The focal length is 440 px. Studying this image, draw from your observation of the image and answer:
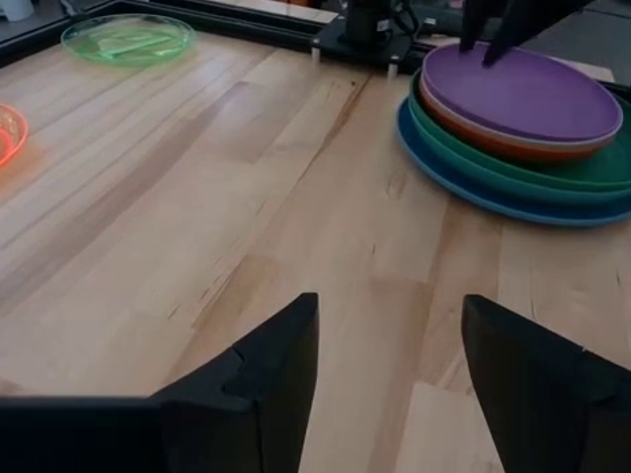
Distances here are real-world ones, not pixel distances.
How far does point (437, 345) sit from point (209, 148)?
28.6cm

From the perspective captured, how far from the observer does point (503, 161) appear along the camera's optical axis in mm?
367

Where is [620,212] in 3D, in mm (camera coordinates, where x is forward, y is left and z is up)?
(351, -263, 21)

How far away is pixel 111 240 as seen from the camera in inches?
13.37

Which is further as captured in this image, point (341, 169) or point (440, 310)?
point (341, 169)

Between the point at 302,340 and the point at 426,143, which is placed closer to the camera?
the point at 302,340

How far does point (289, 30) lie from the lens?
0.64 meters

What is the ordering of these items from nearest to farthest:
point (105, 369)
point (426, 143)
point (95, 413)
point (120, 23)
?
point (95, 413) → point (105, 369) → point (426, 143) → point (120, 23)

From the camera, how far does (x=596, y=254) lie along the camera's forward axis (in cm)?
34.4

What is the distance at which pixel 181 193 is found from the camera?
0.38m

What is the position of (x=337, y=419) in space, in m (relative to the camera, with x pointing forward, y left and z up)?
(0.241, -0.013, -0.102)

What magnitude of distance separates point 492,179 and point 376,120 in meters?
0.18

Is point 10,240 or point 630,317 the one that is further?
point 10,240

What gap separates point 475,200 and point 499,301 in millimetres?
99

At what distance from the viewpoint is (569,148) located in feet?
1.15

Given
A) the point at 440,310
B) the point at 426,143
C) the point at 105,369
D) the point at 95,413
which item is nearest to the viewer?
the point at 95,413

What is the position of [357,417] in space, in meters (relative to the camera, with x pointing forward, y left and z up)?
(0.243, -0.024, -0.102)

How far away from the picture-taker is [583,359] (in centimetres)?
6.7

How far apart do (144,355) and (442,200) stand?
26.9 centimetres

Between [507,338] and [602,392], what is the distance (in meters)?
0.02

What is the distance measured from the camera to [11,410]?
3.7 centimetres

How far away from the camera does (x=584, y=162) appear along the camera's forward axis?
376 mm

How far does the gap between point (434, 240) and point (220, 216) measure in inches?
6.91
